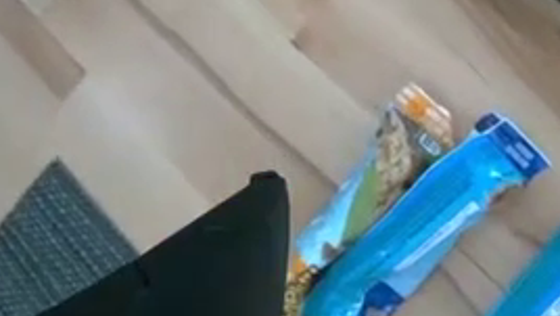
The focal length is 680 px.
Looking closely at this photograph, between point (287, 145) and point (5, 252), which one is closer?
point (287, 145)

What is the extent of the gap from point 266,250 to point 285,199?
0.53 inches

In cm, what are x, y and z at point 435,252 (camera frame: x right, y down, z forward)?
(6.6, 4.0, 28.8)

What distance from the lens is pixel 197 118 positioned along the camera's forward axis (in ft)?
1.193

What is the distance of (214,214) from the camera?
9.2 cm

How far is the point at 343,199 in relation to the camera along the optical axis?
0.298 m

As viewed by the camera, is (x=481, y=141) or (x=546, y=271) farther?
(x=481, y=141)

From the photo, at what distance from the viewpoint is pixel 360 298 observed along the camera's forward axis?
29.6 cm

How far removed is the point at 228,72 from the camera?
359mm

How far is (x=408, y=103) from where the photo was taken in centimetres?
29.8

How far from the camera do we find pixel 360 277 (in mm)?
294

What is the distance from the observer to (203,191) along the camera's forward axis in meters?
0.358

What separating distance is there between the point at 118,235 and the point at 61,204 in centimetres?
4.0

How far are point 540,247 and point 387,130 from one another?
83 mm

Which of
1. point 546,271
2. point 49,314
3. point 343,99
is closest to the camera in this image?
point 49,314

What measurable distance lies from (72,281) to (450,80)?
0.732 ft

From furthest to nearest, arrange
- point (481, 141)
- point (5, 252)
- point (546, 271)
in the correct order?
point (5, 252)
point (481, 141)
point (546, 271)

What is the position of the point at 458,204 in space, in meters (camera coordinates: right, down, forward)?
(0.074, 0.019, 0.278)

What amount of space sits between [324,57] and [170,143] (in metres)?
0.094

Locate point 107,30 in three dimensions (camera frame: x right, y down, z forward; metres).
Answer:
(-0.094, -0.072, 0.393)

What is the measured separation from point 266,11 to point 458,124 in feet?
0.385

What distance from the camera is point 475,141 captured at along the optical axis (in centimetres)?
28.8

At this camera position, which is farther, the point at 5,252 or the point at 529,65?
the point at 5,252
